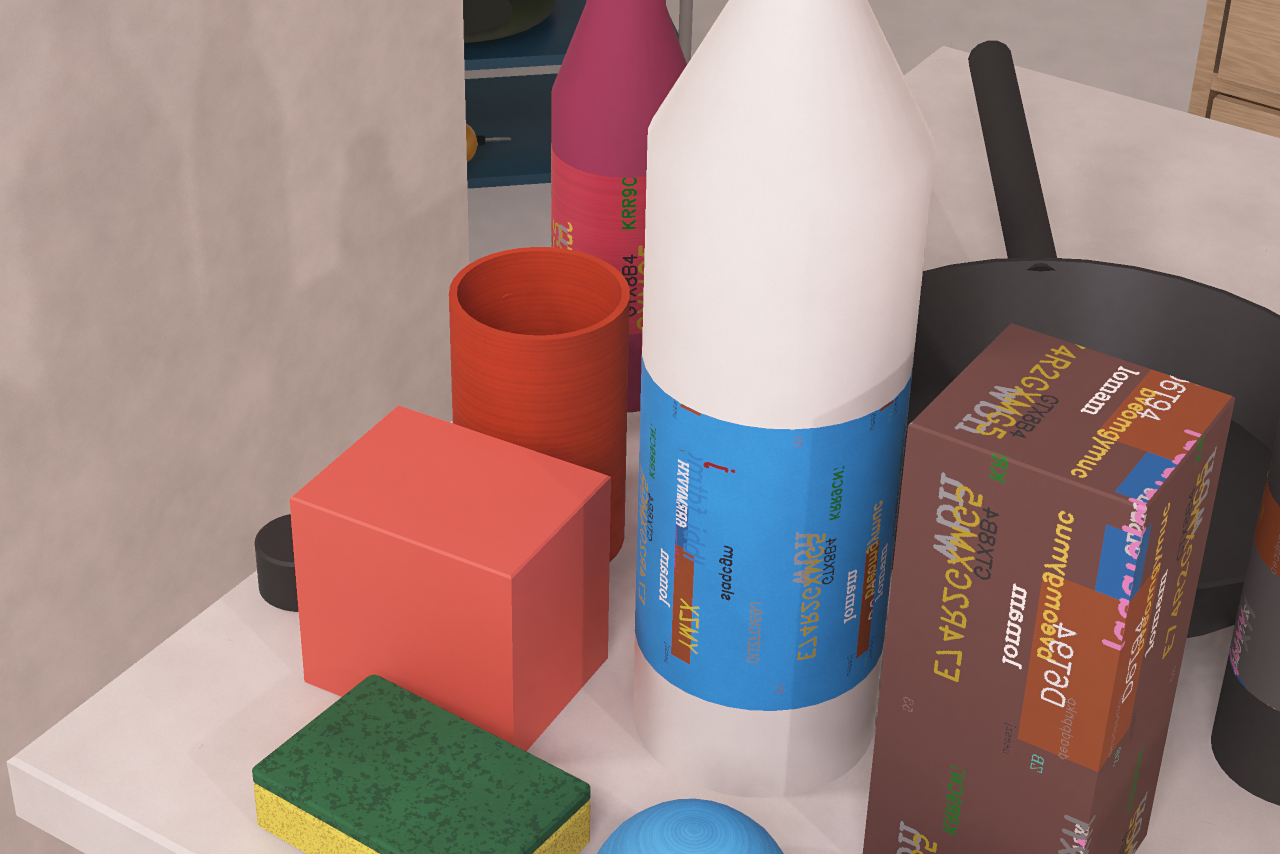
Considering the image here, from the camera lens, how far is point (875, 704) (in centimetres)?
80.1

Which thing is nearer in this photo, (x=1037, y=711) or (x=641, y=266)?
(x=1037, y=711)

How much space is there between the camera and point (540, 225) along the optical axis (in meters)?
2.806

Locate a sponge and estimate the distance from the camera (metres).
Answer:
(414, 784), 0.748 metres

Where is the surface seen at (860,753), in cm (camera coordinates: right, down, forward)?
(7.8, 11.6, 80.0)

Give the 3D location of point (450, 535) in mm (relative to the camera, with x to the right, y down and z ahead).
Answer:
(-64, 37, 766)

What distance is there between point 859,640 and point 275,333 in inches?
30.03

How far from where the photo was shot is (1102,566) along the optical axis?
641 millimetres

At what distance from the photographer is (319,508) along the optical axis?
77.8 centimetres

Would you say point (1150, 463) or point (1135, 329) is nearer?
point (1150, 463)

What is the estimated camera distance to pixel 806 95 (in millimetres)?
651

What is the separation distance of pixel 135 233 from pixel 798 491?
0.694 m

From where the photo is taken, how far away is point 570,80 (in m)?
0.910

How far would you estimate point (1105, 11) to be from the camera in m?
3.383

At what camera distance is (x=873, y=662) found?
2.558ft

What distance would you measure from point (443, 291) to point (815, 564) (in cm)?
90.4

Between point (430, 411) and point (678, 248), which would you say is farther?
point (430, 411)

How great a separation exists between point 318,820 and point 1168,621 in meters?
0.281
